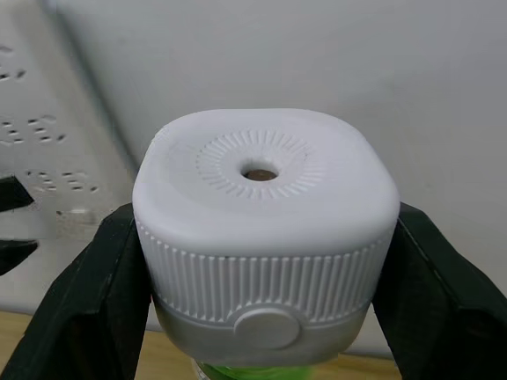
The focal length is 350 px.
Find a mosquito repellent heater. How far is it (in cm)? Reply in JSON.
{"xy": [267, 208], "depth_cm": 6.5}
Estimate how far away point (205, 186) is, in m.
0.072
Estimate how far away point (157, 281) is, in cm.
7.1
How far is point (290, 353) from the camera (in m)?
0.072
